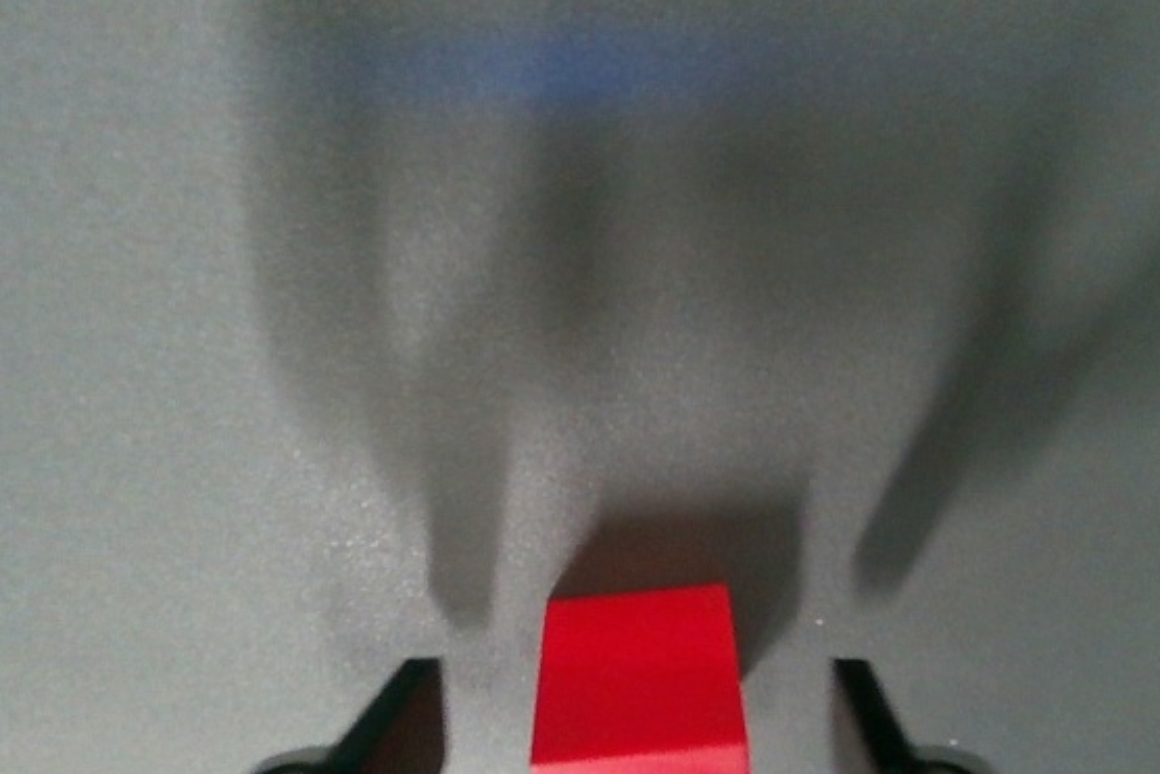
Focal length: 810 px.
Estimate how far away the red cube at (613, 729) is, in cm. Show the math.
Physical size ≈ 3.3 cm
Endpoints: (534, 738), (743, 717)
Apparent size = √((743 − 534)² + (738 − 717)²) = 210 px
Depth = focal length × physical size ÷ apparent size = 810 × 3.3 ÷ 210 = 12.7 cm
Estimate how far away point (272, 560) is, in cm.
14.2
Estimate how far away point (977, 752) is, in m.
0.183
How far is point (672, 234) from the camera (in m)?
0.113
